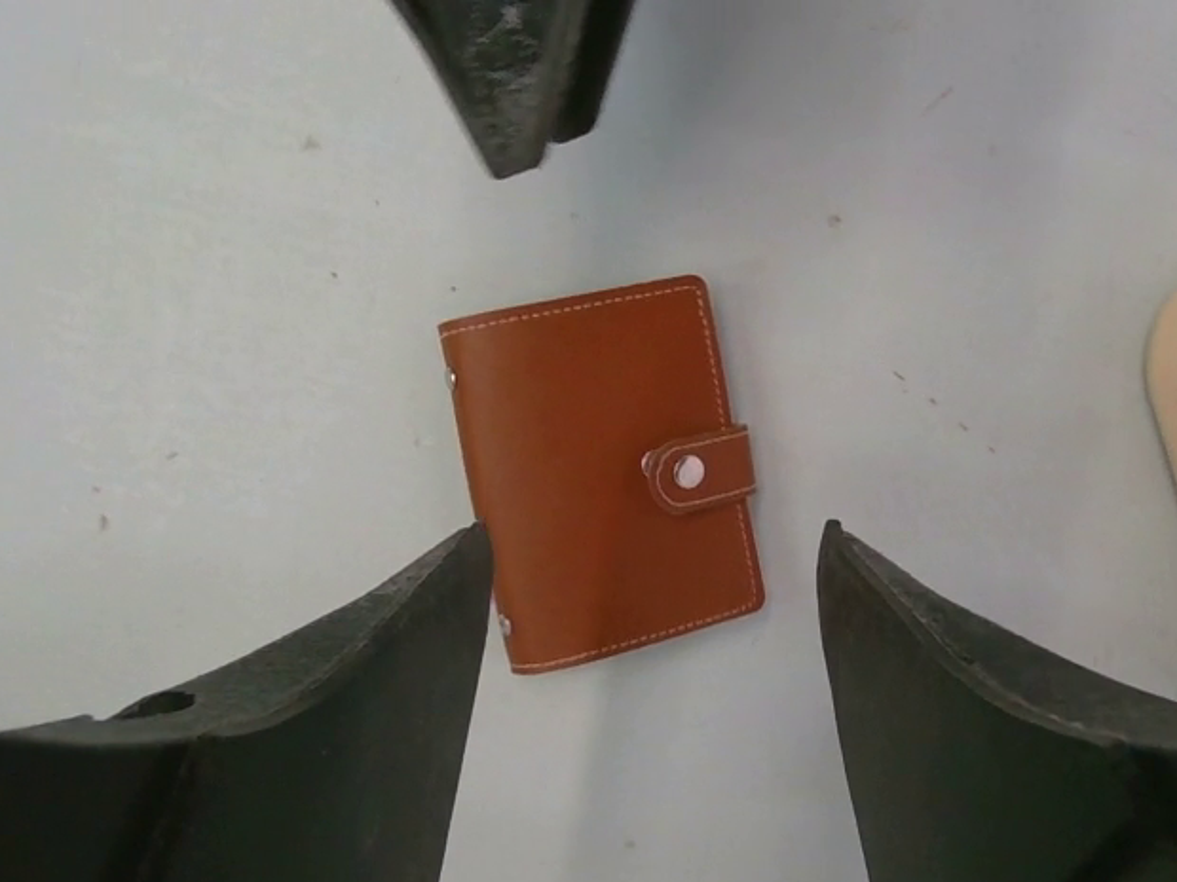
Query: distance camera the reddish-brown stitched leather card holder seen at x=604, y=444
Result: About 234 mm.
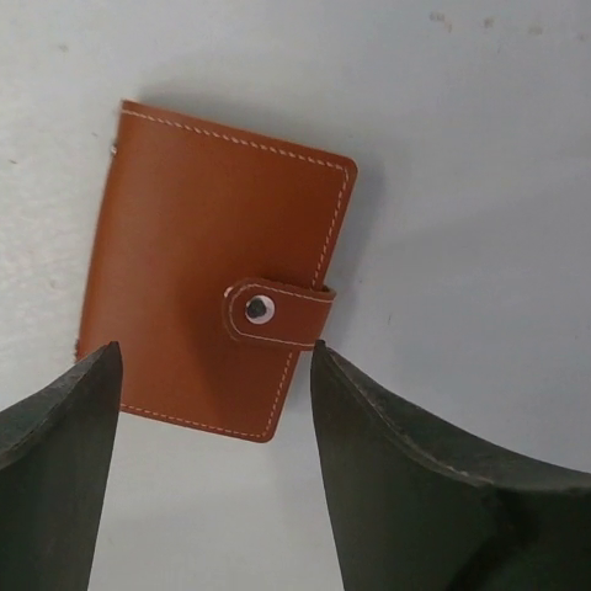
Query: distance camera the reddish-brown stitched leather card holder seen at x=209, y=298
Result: About 177 mm.
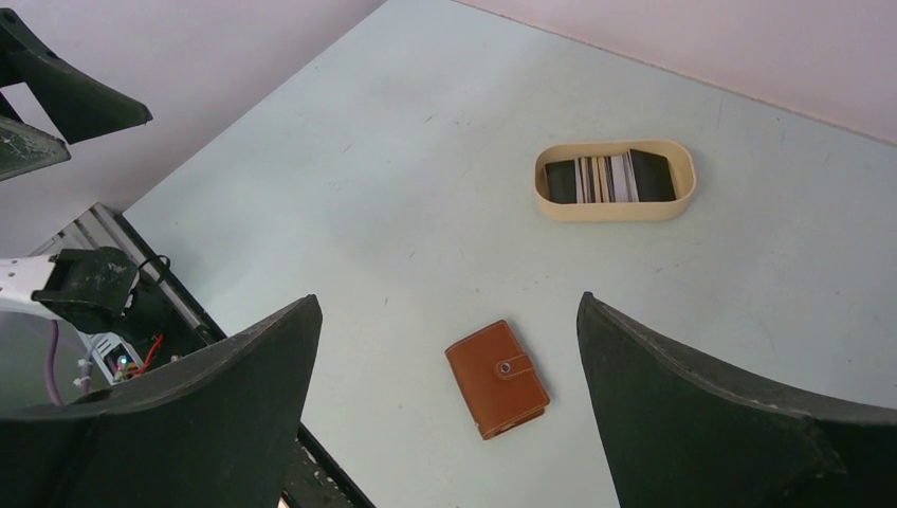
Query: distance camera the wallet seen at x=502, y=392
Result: About 471 mm.
